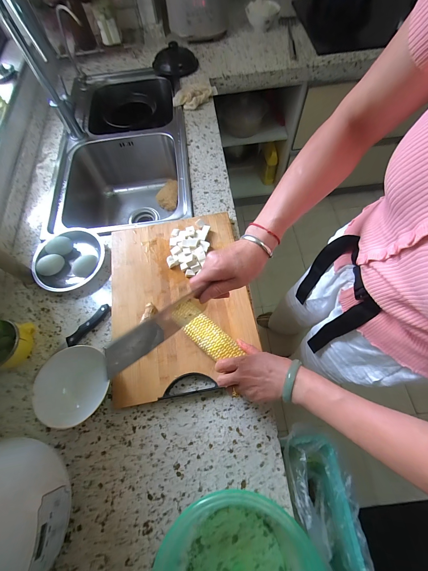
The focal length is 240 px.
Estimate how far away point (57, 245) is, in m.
0.564
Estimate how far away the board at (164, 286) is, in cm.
52.6
